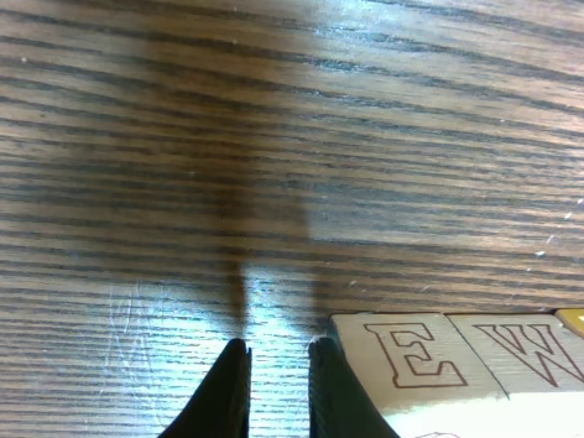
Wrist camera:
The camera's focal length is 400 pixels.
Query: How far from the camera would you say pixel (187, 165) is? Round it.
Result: 8 cm
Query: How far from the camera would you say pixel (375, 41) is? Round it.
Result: 8 cm
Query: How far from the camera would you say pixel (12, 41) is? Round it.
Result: 7 cm
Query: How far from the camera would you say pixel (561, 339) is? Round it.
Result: 10 cm
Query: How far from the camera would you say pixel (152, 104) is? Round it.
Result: 8 cm
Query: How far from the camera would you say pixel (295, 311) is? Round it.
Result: 10 cm
